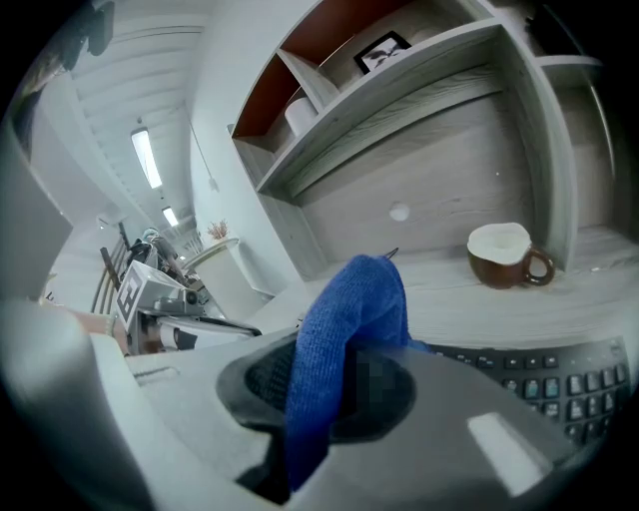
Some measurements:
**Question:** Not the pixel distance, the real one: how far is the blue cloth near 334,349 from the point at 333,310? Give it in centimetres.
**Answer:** 2.1cm

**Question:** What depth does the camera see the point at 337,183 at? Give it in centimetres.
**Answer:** 39.9cm

